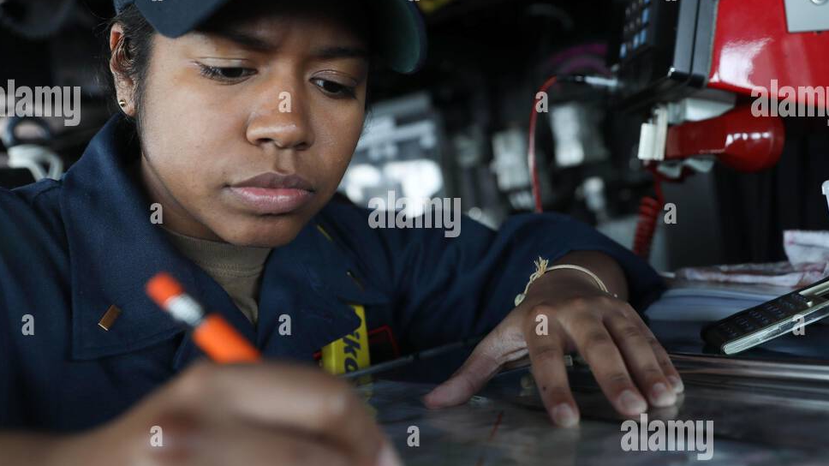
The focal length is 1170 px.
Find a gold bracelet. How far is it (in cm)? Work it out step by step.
Location: (559, 266)
Endpoints: (530, 277), (603, 280)
Span in pixels = √((603 − 530)² + (280 − 277)²) = 73 px
Actual span ≈ 5.2 cm
Depth = focal length × actual span / span in pixels = 1170 × 5.2 / 73 = 83.3 cm
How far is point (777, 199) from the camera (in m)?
1.072
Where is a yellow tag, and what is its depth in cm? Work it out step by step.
Location: (348, 349)
Endpoints: (332, 373), (363, 306)
Span in pixels = √((363 − 332)² + (373 − 306)²) = 74 px
Actual span ≈ 5.3 cm
Depth = focal length × actual span / span in pixels = 1170 × 5.3 / 74 = 83.8 cm
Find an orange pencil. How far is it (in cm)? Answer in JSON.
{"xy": [243, 351], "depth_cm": 43.7}
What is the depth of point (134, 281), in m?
0.672
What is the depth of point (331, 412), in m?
0.404
